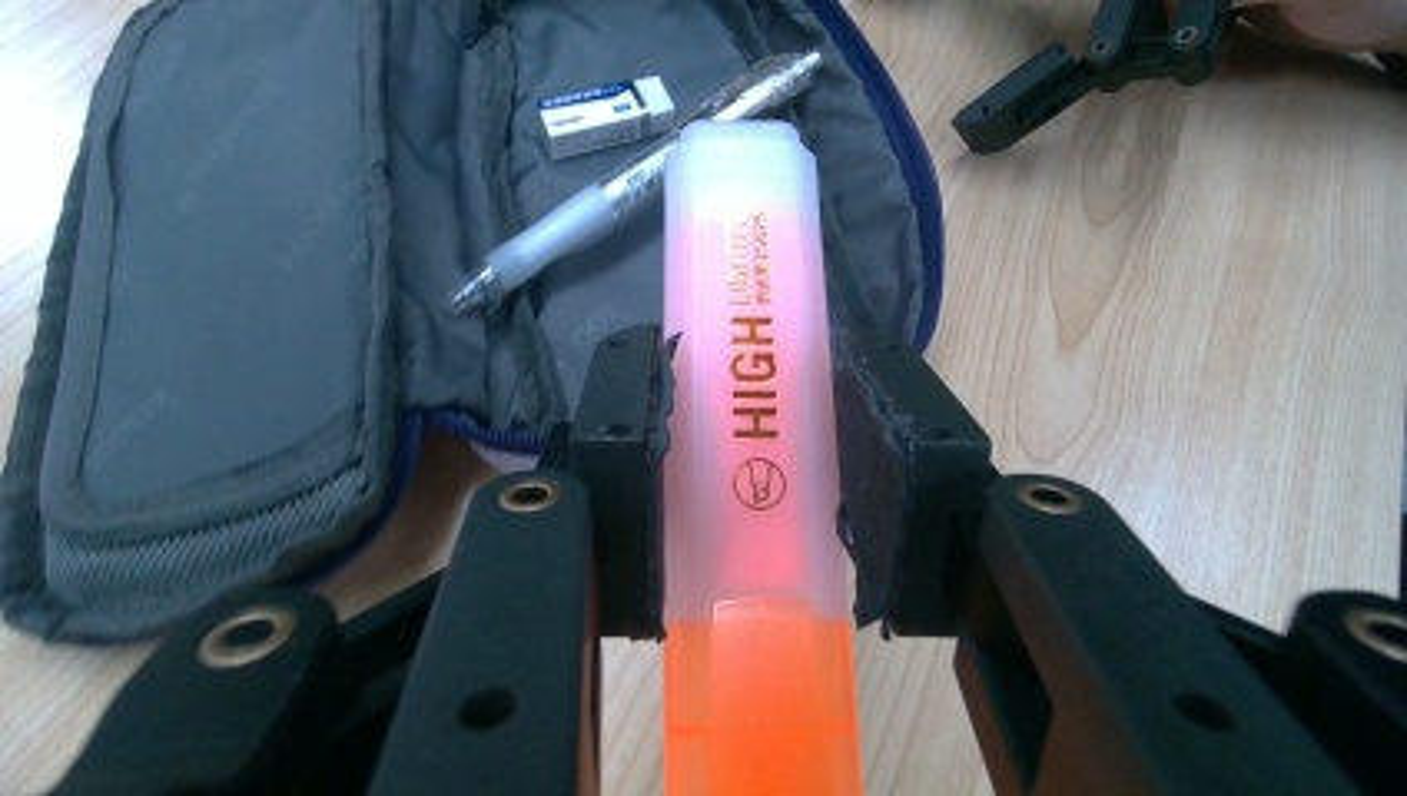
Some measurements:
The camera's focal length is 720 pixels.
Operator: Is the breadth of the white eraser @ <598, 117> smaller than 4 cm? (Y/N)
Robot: Y
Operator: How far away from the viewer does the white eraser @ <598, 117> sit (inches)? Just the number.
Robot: 9
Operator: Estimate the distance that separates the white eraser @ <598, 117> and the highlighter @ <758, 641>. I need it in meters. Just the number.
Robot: 0.20
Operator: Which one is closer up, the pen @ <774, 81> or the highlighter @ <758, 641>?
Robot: highlighter
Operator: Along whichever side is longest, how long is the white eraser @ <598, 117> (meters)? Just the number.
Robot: 0.04
